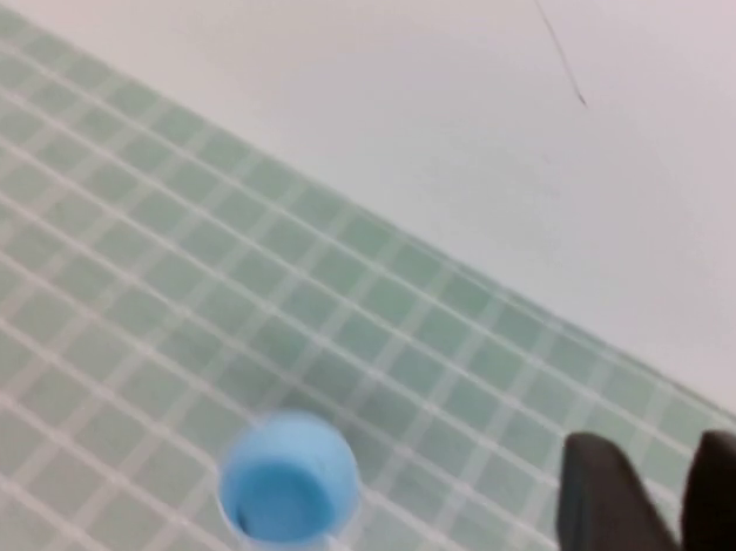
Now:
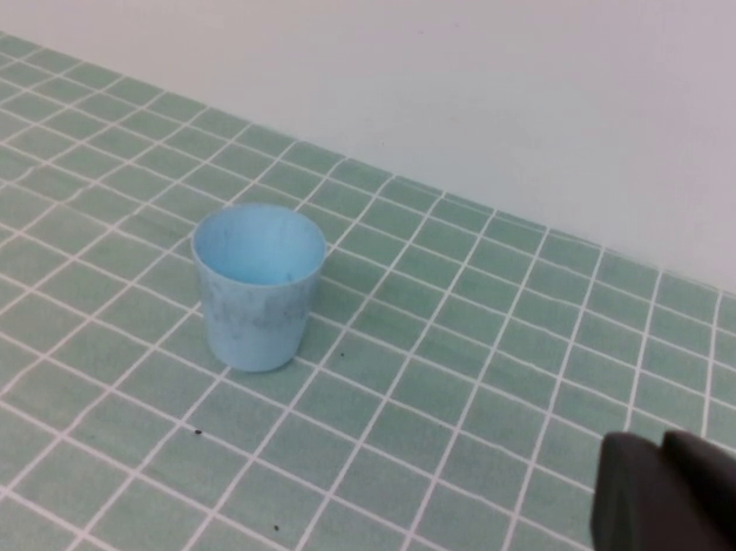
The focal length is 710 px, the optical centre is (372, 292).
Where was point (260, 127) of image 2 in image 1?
[300, 188]
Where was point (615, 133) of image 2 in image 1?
[689, 293]
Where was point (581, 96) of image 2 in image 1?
[658, 255]
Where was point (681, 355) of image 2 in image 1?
hidden
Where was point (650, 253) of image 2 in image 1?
[702, 392]
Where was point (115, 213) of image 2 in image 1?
[143, 327]
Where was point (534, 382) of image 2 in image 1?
out of view
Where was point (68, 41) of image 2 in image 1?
[94, 55]
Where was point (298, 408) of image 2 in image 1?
out of view
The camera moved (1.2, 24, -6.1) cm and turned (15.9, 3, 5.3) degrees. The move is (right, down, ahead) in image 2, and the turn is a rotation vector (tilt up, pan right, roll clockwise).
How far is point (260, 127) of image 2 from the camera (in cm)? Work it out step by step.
Match in image 1: (300, 188)
Lens distortion: small
Corrected for the turn = (300, 188) rotated by (-15.9, -3, -5.3) degrees = (262, 395)
Parallax in y = 395 - 127 = 268 px
Pixels from centre = 395 - 292 = 103 px
Depth = (focal length * move down - pixels from centre * move ahead) / parallax = (710 * 24 - 103 * (-6.1)) / 268 = (17040 - (-628.3)) / 268 = 17668.3 / 268 = 65.9 cm
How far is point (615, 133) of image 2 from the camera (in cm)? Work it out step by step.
Match in image 1: (689, 293)
Lens distortion: small
Corrected for the turn = (689, 293) rotated by (-15.9, -3, -5.3) degrees = (663, 464)
Parallax in y = 464 - 133 = 331 px
Pixels from centre = 464 - 292 = 172 px
Depth = (focal length * move down - pixels from centre * move ahead) / parallax = (710 * 24 - 172 * (-6.1)) / 331 = (17040 - (-1049.2)) / 331 = 18089.2 / 331 = 54.7 cm
